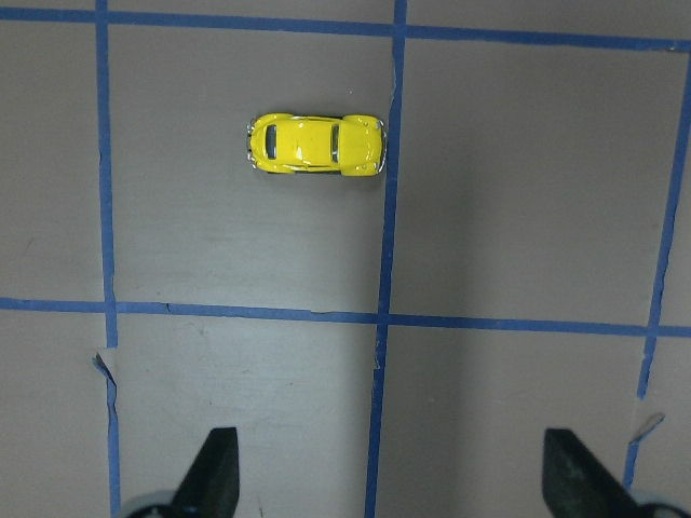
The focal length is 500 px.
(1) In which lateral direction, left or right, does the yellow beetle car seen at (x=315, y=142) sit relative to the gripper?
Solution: Left
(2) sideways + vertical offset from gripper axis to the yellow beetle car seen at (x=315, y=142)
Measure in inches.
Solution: 1.5 in left, then 4.9 in up
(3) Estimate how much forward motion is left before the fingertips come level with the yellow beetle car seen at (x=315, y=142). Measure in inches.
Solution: 9.4 in
